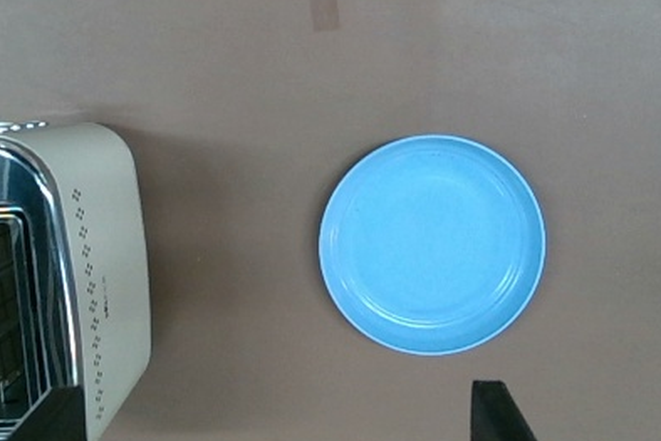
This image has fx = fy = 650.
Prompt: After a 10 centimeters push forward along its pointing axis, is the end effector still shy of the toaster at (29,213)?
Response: yep

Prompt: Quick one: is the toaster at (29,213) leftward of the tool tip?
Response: yep

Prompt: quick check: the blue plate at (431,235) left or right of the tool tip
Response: right

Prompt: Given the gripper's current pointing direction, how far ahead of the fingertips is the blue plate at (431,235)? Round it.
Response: 42 centimeters

